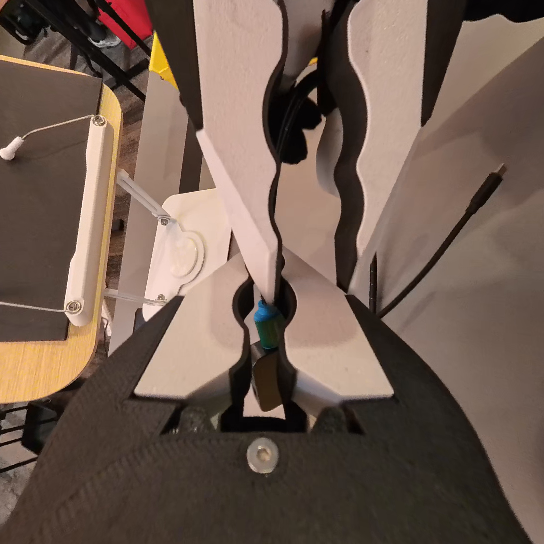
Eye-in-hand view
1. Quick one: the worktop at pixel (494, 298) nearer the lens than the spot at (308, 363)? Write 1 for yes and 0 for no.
0
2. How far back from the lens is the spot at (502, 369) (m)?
0.224 meters
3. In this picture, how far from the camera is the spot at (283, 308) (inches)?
4.3 inches
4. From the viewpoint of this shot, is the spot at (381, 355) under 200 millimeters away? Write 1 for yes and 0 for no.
1
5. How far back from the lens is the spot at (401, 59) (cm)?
8.1 centimeters
